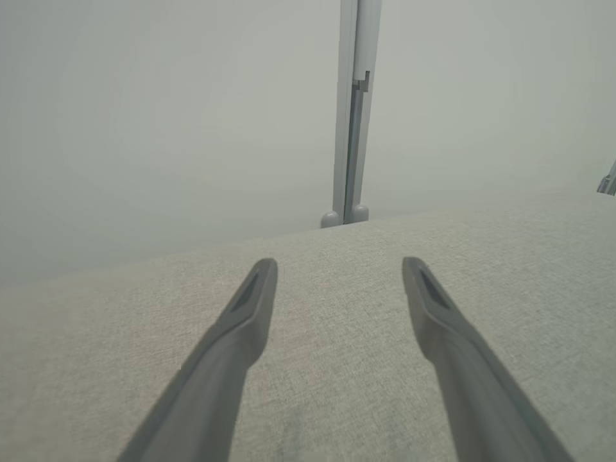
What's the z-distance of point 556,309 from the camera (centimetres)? 21.4 centimetres.
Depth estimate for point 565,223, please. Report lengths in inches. 13.8 inches.
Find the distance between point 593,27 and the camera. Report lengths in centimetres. 64.8 centimetres.
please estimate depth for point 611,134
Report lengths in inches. 32.7 inches.
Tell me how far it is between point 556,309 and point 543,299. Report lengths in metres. 0.012 metres.
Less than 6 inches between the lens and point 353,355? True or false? False.
